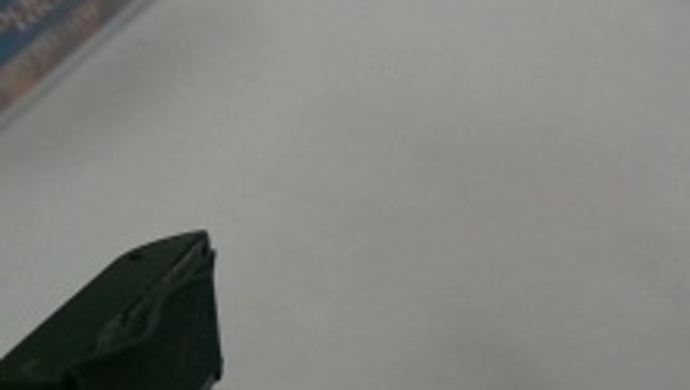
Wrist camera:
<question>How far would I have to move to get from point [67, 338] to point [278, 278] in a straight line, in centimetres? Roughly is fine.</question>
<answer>9 cm</answer>
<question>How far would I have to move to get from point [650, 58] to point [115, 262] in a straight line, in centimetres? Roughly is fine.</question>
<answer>16 cm</answer>
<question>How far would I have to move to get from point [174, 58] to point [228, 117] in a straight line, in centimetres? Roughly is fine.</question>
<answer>3 cm</answer>
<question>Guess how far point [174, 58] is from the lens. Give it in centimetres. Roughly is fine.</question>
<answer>20 cm</answer>
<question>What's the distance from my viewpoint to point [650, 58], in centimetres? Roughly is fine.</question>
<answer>18 cm</answer>
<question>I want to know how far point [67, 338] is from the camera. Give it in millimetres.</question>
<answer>72 mm</answer>
